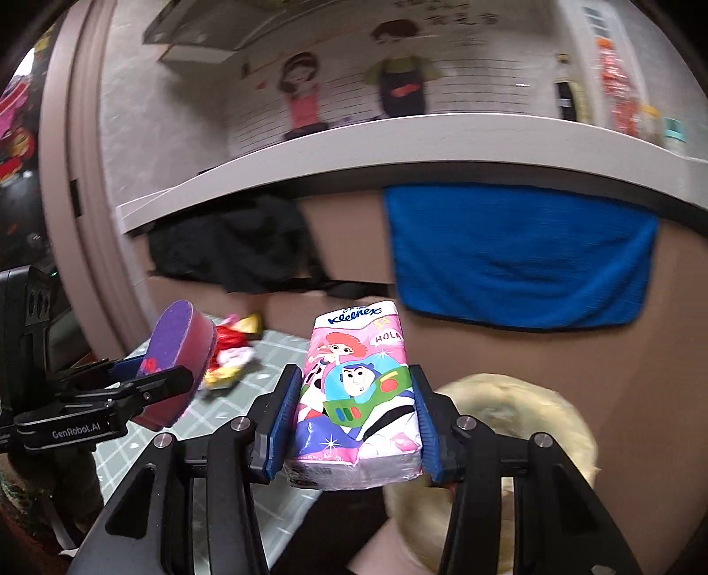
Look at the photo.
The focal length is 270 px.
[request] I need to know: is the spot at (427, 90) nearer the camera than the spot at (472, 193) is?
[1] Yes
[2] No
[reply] [2]
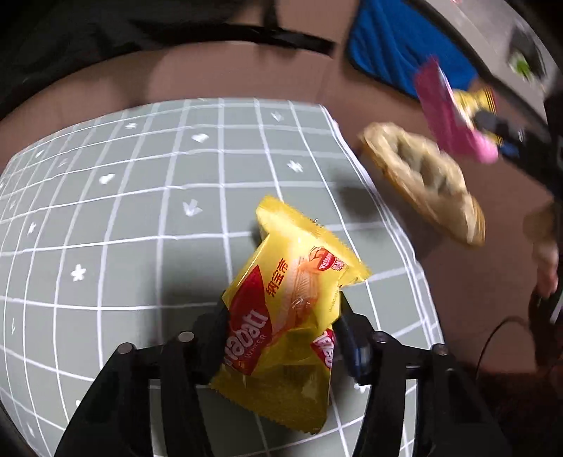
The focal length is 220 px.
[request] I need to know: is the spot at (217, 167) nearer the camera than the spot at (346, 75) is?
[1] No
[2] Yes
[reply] [2]
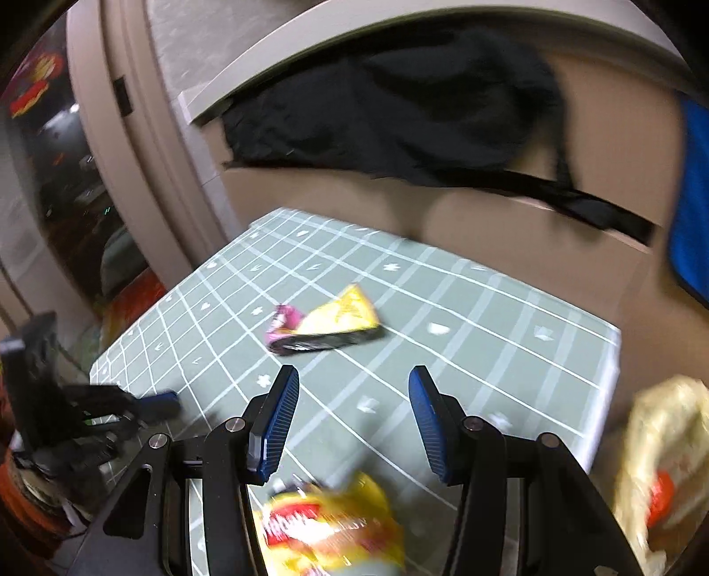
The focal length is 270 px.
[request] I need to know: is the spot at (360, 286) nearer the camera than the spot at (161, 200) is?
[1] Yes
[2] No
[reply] [1]
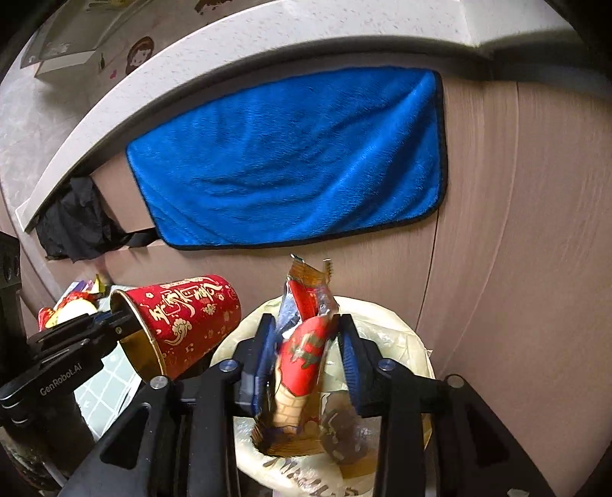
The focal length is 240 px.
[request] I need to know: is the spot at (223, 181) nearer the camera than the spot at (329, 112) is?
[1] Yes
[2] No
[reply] [2]
